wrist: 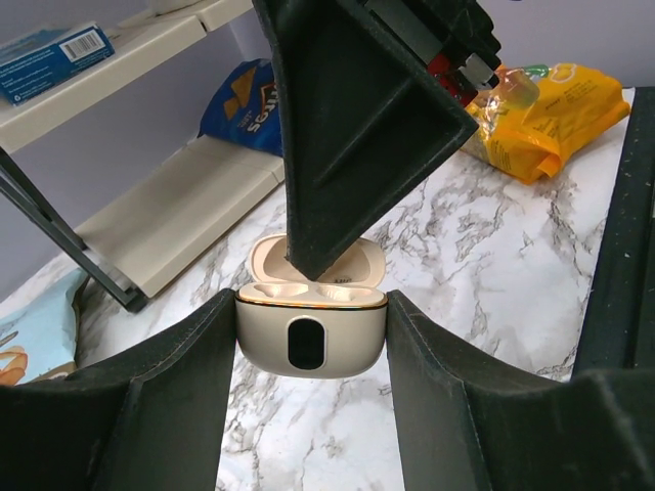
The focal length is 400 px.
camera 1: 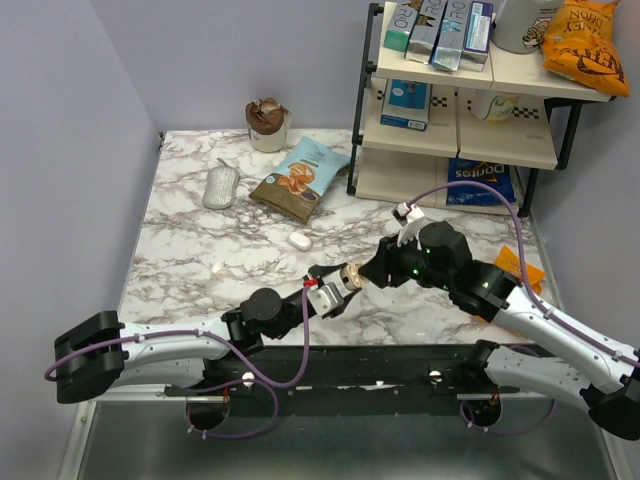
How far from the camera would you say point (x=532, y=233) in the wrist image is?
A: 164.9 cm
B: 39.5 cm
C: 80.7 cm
B
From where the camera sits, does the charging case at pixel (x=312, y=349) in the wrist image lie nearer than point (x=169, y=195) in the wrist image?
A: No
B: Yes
B
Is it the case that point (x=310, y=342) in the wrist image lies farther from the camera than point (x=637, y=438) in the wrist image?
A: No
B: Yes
B
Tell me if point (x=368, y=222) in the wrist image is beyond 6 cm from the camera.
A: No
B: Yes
B
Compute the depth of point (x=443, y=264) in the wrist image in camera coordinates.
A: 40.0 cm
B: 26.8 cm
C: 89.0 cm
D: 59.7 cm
A
